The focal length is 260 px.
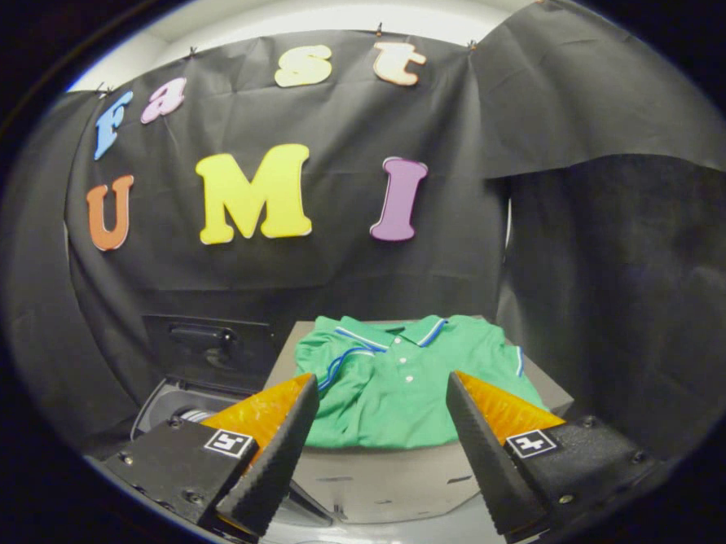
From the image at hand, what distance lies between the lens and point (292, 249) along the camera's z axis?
2.531 feet

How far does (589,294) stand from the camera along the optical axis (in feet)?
1.393

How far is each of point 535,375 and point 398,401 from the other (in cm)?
20.1

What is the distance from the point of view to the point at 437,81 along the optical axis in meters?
0.633

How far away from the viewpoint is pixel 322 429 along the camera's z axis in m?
0.198

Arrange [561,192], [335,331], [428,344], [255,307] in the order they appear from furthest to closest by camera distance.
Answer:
[255,307] > [561,192] > [335,331] > [428,344]

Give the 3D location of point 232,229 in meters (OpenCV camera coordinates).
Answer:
(-0.401, -0.148, 0.723)

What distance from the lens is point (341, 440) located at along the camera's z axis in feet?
0.635

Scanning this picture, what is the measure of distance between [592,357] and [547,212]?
435 mm

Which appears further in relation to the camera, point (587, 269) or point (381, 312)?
point (381, 312)

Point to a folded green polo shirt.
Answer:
[403, 376]

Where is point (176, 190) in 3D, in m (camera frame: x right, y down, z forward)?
(-0.628, -0.307, 0.661)

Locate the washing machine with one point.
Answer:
[185,397]

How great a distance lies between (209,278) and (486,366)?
0.828 m

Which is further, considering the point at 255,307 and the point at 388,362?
the point at 255,307

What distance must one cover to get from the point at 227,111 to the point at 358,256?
72.5 centimetres

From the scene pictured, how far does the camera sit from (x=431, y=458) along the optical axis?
0.188 metres

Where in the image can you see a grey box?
[380,478]

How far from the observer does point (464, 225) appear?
755 mm

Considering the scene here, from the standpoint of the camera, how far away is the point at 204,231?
2.335 ft
